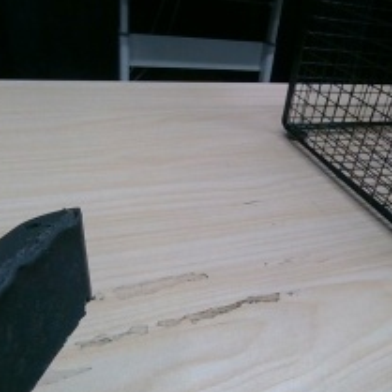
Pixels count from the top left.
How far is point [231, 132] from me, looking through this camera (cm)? Measured from the camera, point [231, 132] is 39.5 centimetres away.
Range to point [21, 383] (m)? From where the picture was taken, point [21, 383] is about 0.067 metres away.
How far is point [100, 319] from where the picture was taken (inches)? The depth of point [100, 319] is 7.6 inches.
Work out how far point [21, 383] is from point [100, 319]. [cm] The direct distance between point [21, 383] and point [100, 319] works out to 12.9 centimetres.
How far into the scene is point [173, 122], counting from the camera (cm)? Point [173, 122] lies at roughly 40.1 centimetres from the camera.
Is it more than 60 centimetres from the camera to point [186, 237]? No
